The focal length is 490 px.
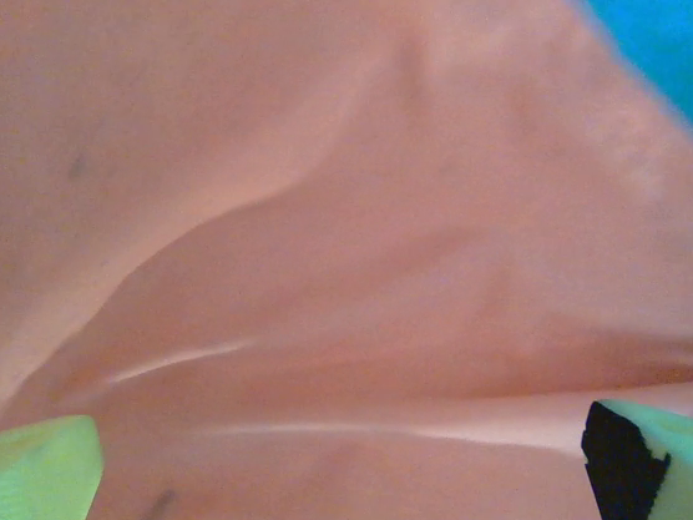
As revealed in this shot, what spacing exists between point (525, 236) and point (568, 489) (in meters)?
0.168

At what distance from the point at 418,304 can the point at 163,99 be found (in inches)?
5.44

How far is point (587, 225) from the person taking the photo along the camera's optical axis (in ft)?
1.009

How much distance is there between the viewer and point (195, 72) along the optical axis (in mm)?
163

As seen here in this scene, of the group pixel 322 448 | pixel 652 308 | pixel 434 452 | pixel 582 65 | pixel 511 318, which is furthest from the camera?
pixel 652 308

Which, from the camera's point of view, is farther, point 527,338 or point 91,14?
point 527,338

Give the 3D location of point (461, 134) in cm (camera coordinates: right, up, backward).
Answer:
(5.6, 6.1, -23.9)

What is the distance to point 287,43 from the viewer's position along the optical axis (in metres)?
0.182

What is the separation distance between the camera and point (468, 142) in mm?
241

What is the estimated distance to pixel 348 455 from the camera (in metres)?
0.210

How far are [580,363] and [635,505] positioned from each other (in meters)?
0.254

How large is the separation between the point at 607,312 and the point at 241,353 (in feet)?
0.849

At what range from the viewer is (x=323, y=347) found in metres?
0.199

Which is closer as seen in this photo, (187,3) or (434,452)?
(187,3)

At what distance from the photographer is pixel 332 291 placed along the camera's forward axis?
200 mm

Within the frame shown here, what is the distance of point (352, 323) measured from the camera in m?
0.207

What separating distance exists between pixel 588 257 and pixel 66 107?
29.3 centimetres

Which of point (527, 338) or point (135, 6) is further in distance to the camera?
point (527, 338)

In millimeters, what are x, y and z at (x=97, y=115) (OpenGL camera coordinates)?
(-76, 44, -147)

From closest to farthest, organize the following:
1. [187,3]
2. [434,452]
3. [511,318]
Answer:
[187,3] < [434,452] < [511,318]

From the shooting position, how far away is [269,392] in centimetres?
18.7

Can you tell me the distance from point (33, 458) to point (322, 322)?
12.9 centimetres

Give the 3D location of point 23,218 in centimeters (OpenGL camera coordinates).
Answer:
(-9.3, 1.2, -13.7)
